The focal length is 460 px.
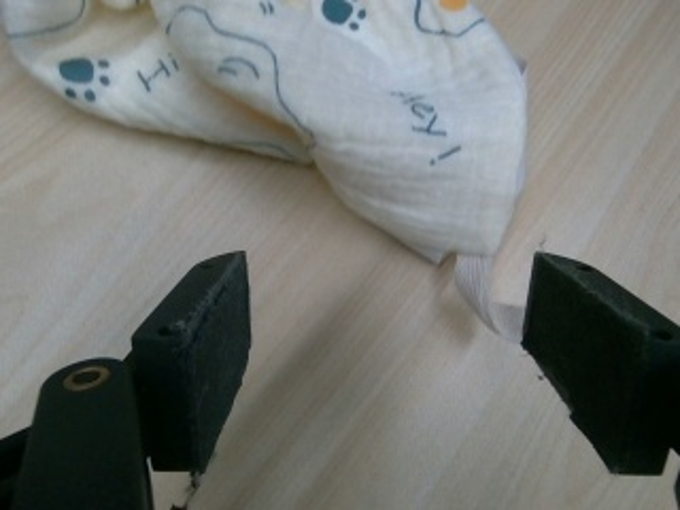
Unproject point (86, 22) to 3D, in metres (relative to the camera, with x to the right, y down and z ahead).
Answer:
(-0.078, -0.071, 0.141)

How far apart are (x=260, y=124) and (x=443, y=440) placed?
114 mm

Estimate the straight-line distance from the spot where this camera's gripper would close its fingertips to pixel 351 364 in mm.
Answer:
43

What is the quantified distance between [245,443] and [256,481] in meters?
0.011

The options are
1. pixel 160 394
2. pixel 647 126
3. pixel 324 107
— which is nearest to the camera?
pixel 160 394

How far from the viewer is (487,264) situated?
154 millimetres

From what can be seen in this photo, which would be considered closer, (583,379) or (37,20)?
(583,379)

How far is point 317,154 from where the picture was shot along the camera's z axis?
0.411ft

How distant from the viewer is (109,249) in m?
0.143

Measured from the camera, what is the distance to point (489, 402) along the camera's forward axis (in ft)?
0.489

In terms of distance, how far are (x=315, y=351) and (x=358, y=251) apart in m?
0.035

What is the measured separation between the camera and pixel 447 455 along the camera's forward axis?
14.3cm

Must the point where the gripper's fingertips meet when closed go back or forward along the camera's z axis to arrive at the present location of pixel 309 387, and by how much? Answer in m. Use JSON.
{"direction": "forward", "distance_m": 0.029}

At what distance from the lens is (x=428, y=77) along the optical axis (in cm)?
14.6

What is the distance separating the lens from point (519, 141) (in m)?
0.139

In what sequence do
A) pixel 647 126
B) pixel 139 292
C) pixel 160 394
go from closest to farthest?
pixel 160 394
pixel 139 292
pixel 647 126

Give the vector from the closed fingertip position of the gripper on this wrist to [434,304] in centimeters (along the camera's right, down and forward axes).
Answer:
(2.0, 0.9, 4.0)

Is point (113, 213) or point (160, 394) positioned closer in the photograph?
point (160, 394)

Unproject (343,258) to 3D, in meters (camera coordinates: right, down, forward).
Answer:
(0.001, 0.001, 0.153)

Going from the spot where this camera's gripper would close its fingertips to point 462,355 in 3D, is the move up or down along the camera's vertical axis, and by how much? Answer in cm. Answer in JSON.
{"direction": "down", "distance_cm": 2.6}

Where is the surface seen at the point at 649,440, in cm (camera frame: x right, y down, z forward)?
(4.8, 2.9, 7.0)

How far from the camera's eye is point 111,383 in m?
0.065

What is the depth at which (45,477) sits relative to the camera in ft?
0.162

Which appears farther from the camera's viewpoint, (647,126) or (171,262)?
(647,126)

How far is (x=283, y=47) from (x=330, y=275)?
0.226 ft

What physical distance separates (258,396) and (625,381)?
0.330ft

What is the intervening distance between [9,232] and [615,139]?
0.216 m
